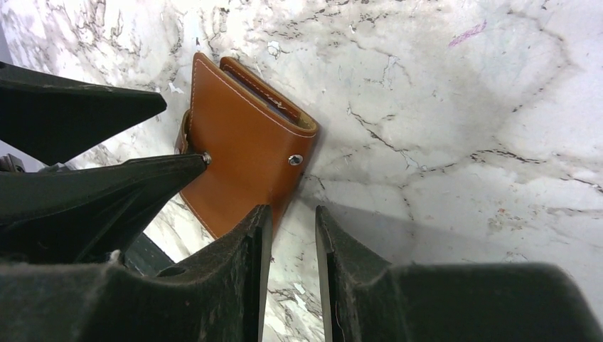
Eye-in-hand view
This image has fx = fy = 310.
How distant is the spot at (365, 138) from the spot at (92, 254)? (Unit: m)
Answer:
0.146 meters
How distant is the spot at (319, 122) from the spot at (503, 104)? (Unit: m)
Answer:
0.071 meters
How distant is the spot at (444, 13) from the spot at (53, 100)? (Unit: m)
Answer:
0.177 meters
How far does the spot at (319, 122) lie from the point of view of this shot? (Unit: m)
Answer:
0.140 meters
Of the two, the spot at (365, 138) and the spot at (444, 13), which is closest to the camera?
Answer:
the spot at (444, 13)
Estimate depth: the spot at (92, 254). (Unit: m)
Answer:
0.155 meters
